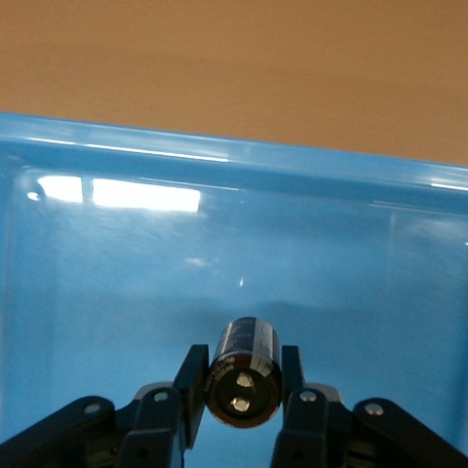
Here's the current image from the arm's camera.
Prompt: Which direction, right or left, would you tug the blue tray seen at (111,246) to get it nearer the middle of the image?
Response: right

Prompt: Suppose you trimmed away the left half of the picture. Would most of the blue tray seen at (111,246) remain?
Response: no

